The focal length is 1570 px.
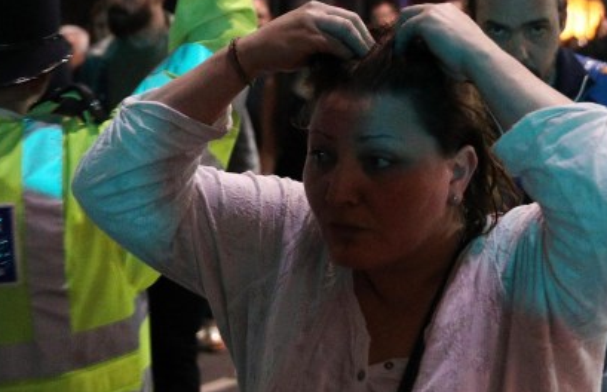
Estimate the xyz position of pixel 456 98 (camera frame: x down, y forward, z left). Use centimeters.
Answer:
(-15, 236, -23)

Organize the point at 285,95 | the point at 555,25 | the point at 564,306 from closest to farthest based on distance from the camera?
the point at 564,306, the point at 555,25, the point at 285,95

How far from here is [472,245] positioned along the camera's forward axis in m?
2.38

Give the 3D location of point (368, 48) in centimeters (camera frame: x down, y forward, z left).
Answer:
(-22, 231, -10)

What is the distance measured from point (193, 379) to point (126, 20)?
173cm

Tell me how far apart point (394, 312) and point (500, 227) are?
0.21 meters

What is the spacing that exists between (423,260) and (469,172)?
0.15m

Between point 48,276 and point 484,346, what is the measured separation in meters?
0.91

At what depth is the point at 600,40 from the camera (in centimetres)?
652

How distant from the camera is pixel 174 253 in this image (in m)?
2.49

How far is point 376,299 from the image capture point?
237cm

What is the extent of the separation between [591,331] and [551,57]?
214 centimetres

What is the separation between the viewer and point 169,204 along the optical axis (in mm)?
2457

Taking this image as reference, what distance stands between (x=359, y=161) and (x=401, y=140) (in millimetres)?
66

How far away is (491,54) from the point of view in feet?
7.19

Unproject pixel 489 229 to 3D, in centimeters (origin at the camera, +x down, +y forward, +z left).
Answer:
(5, 245, -29)

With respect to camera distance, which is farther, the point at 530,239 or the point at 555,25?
the point at 555,25

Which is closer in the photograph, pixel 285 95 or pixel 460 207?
pixel 460 207

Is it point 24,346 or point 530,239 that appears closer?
point 530,239

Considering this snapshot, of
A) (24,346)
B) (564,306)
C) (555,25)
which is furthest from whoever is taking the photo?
(555,25)

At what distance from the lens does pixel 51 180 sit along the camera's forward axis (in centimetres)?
282

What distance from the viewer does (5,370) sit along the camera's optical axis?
276cm

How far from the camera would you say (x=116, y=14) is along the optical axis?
22.9 feet
